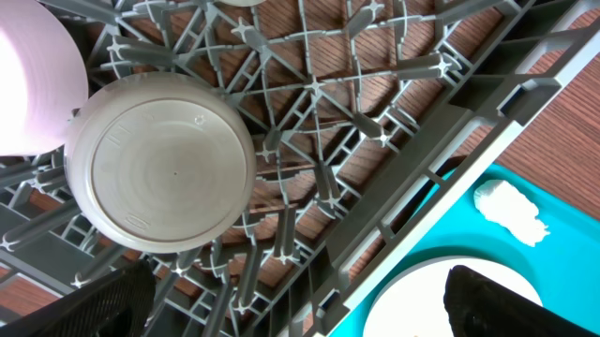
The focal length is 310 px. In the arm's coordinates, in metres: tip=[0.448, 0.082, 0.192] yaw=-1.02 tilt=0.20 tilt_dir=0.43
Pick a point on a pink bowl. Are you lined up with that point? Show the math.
Pink bowl: at (27, 76)
Spot straight below the gripper: (294, 153)
Gap right in the picture ≈ -0.168 m
Gap up in the picture ≈ 0.063 m
Picture right, in the arm's axes = (cos(yaw), sin(yaw)) = (cos(-1.02), sin(-1.02)) = (0.523, -0.852)
Picture up, in the arm's axes = (-sin(yaw), cos(yaw)) = (0.852, 0.523)
Move = gap right * picture right + gap up * picture up = -0.168 * (0.523, -0.852) + 0.063 * (0.852, 0.523) = (-0.034, 0.176) m
Goal = tip + move = (0.448, 0.082) + (-0.034, 0.176) = (0.414, 0.258) m
Distance to move = sqrt((-0.034)^2 + 0.176^2) = 0.179 m
Lined up (within 0.02 m)? 0.179 >= 0.02, so no
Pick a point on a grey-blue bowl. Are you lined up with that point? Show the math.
Grey-blue bowl: at (160, 164)
Spot straight below the gripper: (294, 153)
Gap right in the picture ≈ -0.076 m
Gap up in the picture ≈ 0.015 m, after correcting for the viewing angle (in raw pixels, the point is below the landing spot)
Picture right, in the arm's axes = (cos(yaw), sin(yaw)) = (cos(-1.02), sin(-1.02)) = (0.523, -0.852)
Picture up, in the arm's axes = (-sin(yaw), cos(yaw)) = (0.852, 0.523)
Move = gap right * picture right + gap up * picture up = -0.076 * (0.523, -0.852) + 0.015 * (0.852, 0.523) = (-0.027, 0.073) m
Goal = tip + move = (0.448, 0.082) + (-0.027, 0.073) = (0.421, 0.155) m
Distance to move = sqrt((-0.027)^2 + 0.073^2) = 0.078 m
Lined up (within 0.02 m)? 0.078 >= 0.02, so no
